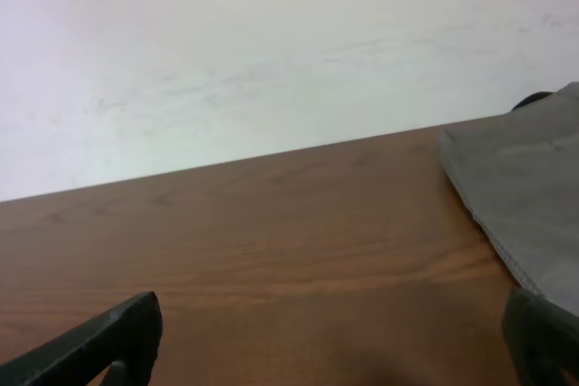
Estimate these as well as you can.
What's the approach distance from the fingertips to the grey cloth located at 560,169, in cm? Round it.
27 cm.
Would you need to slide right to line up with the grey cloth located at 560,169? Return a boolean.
True
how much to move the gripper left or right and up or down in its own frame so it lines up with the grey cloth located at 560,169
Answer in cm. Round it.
Right: 24 cm / down: 6 cm.
